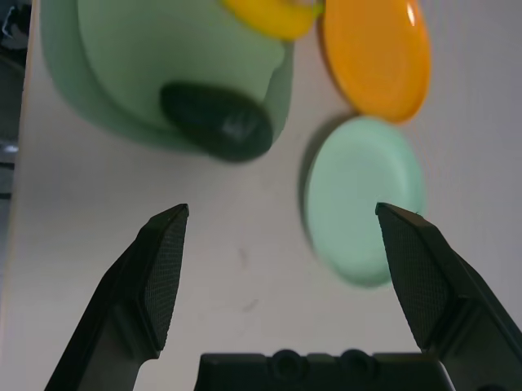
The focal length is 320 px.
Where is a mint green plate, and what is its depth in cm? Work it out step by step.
Location: (364, 166)
Endpoints: (329, 265), (397, 130)
Apparent span = √((397 − 329)² + (265 − 130)²) = 151 px
True span ≈ 18.2 cm
Distance = focal length × true span ÷ apparent span = 320 × 18.2 ÷ 151 = 38.6 cm
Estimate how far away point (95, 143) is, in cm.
24.8
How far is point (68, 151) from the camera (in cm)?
24.0
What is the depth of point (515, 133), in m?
0.556
